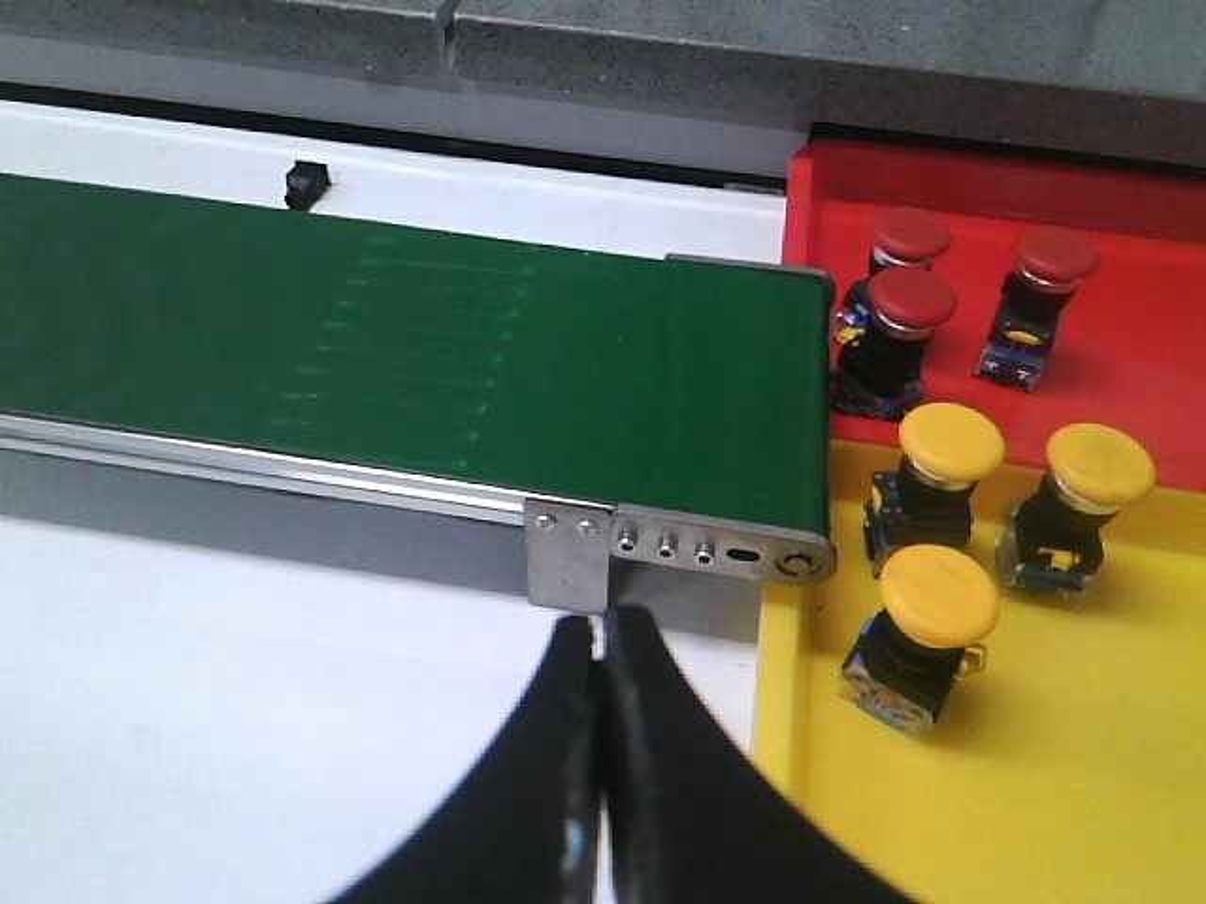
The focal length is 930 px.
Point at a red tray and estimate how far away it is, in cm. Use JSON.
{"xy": [1127, 358], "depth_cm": 49.3}
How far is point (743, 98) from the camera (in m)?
0.548
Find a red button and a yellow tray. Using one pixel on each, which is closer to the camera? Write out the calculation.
Red button: at (911, 296), depth ≈ 40.5 cm
Yellow tray: at (1052, 786), depth ≈ 33.6 cm
Comparison: 33.6 < 40.5
Closer to the camera: yellow tray
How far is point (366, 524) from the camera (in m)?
0.414
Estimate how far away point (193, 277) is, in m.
0.417
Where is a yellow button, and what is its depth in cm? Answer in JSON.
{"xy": [939, 597], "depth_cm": 30.4}
